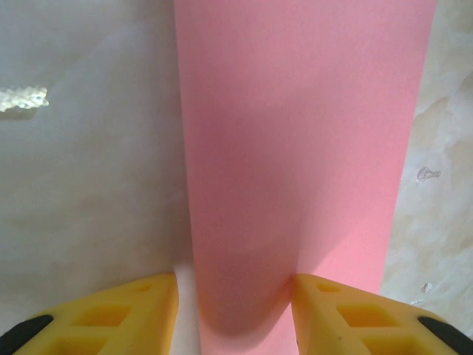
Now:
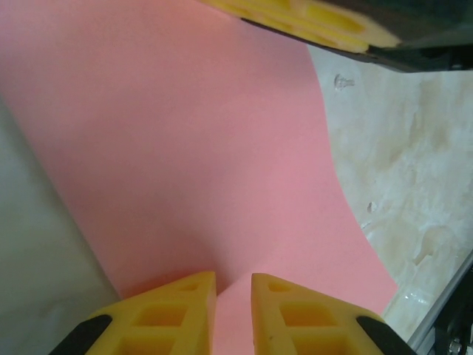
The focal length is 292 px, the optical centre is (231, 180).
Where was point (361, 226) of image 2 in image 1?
[410, 304]
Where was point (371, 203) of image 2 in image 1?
[427, 284]
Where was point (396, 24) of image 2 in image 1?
moved
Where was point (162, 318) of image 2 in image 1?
on the gripper
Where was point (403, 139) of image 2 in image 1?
out of view
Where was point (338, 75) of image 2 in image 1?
[424, 166]
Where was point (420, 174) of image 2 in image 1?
out of view
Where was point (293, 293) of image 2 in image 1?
on the gripper
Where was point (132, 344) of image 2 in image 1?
on the gripper
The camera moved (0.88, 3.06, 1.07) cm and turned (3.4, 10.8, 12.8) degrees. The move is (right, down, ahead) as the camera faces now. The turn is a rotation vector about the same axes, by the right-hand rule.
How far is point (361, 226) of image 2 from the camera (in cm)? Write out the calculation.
In image 1: (410, 304)
Lens distortion: small
Without the rotation = (410, 304) rotated by (-3.4, -10.8, -12.8) degrees = (367, 277)
Disparity in y = 277 − 226 = 51 px
Pixels from centre = 277 − 180 = 97 px
Depth = (focal length × move down − pixels from centre × move ahead) ÷ disparity = (292 × 3.06 − 97 × 1.07) ÷ 51 = (893.52 − 103.79) ÷ 51 = 789.73 ÷ 51 = 15.5 cm
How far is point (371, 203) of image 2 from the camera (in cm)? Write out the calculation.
In image 1: (427, 284)
Lens distortion: small
Without the rotation = (427, 284) rotated by (-3.4, -10.8, -12.8) degrees = (376, 255)
Disparity in y = 255 − 203 = 52 px
Pixels from centre = 255 − 180 = 75 px
Depth = (focal length × move down − pixels from centre × move ahead) ÷ disparity = (292 × 3.06 − 75 × 1.07) ÷ 52 = (893.52 − 80.25) ÷ 52 = 813.27 ÷ 52 = 15.6 cm
